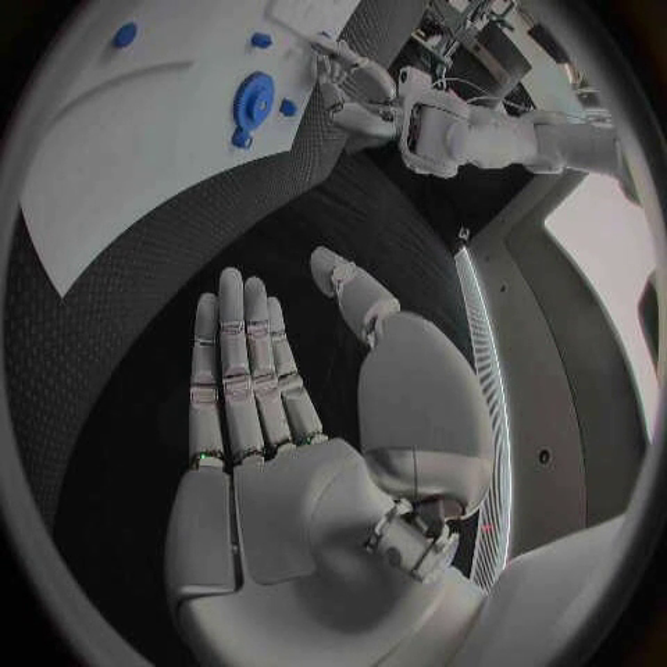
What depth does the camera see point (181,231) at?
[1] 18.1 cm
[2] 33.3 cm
[1]
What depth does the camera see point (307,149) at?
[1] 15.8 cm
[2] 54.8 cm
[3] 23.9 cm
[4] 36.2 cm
[4]
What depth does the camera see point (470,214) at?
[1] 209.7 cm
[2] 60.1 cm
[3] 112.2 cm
[1]
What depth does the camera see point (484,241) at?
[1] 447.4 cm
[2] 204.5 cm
[2]
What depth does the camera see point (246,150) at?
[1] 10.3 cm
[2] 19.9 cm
[2]
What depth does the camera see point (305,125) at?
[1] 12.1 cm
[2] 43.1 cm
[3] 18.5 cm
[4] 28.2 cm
[4]
